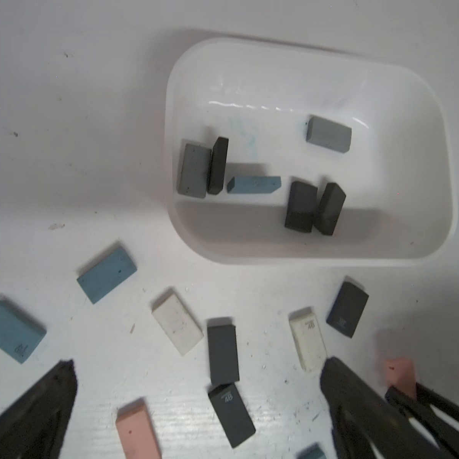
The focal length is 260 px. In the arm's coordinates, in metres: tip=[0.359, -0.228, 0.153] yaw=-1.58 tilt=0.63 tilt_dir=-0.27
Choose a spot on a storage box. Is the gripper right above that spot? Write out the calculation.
Storage box: pixel (266, 242)
Where the gripper would land: (167, 309)
Error right in the picture ≈ 0.095 m
Error up in the picture ≈ 0.055 m
Picture right, in the arm's axes = (cos(yaw), sin(yaw)) = (cos(-1.58), sin(-1.58)) = (-0.009, -1.000)
Picture up, in the arm's axes = (-sin(yaw), cos(yaw)) = (1.000, -0.009)
Move = error right × picture right + error up × picture up = 0.095 × (-0.009, -1.000) + 0.055 × (1.000, -0.009) = (0.054, -0.095) m
Goal = tip + move = (0.359, -0.228) + (0.054, -0.095) = (0.413, -0.323) m
Length of the move = √(0.054² + (-0.095)²) = 0.109 m
Lined up (within 0.02 m)? 0.109 ≥ 0.02, so no
